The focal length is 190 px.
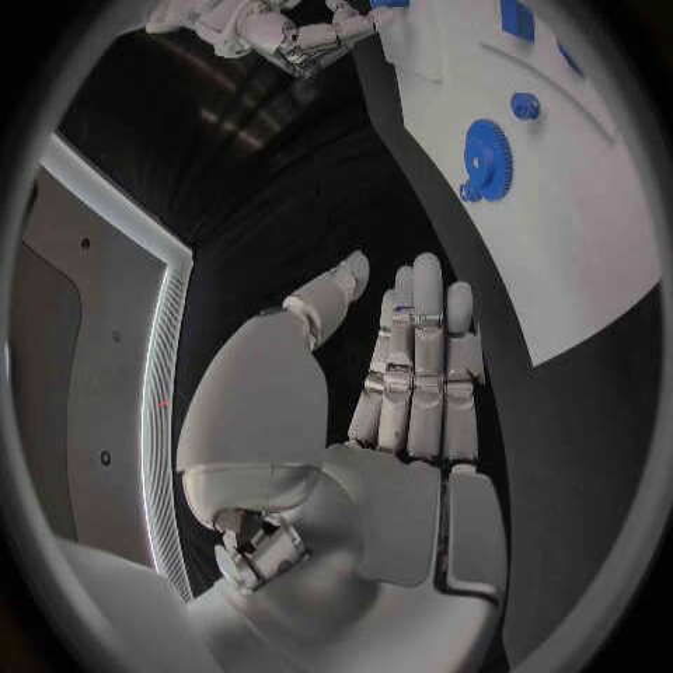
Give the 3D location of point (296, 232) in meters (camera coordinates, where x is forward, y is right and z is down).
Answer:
(0.915, -0.221, -0.427)

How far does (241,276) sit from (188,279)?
841 millimetres

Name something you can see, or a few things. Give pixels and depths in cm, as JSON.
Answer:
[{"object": "gear", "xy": [487, 156], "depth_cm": 9.7}]

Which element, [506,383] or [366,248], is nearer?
[506,383]

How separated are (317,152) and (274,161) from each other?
1.002ft

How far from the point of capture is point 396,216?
0.717 metres

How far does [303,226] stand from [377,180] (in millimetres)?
411

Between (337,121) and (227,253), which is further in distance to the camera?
(227,253)

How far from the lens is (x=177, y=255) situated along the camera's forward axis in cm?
127.1

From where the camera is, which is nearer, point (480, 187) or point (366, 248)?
point (480, 187)

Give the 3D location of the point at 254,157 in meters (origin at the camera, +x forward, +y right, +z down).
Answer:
(1.008, -0.574, -0.965)

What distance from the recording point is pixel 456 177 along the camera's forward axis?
181mm

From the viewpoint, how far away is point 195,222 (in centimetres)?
124.5

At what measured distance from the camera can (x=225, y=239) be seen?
1.233 meters

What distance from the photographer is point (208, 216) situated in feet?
4.097

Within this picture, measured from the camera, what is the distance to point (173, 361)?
111.6 cm

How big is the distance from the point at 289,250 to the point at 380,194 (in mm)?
486

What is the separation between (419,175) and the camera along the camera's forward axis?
30.6 cm
